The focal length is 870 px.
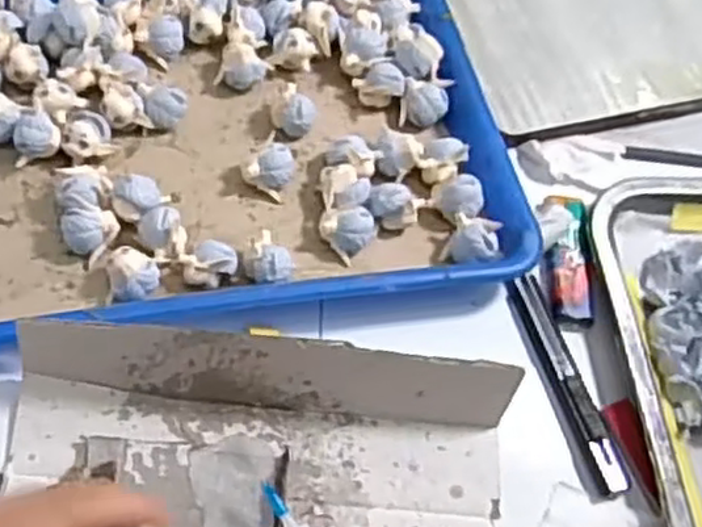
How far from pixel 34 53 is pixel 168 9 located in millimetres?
83

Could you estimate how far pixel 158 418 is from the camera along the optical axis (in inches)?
15.94

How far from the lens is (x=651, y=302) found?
1.615 ft

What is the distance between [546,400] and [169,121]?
24.7 cm

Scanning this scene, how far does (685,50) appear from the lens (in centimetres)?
59.3

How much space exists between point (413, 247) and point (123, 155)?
0.167 meters

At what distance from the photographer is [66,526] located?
252 millimetres

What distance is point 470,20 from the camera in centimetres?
57.7

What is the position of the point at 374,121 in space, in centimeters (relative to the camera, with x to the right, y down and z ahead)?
(1.1, -8.1, 52.1)

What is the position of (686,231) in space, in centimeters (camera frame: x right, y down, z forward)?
(18.5, -1.6, 52.7)

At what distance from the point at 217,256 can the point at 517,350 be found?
164mm

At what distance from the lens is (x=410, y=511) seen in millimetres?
416

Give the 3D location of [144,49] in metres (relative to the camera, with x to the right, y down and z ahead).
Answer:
(-0.122, -0.124, 0.504)

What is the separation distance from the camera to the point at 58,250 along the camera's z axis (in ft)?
1.430

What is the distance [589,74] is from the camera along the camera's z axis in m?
0.573

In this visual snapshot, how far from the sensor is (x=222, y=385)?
16.07 inches

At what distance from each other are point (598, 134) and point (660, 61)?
0.070m

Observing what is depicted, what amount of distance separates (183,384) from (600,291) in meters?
0.231
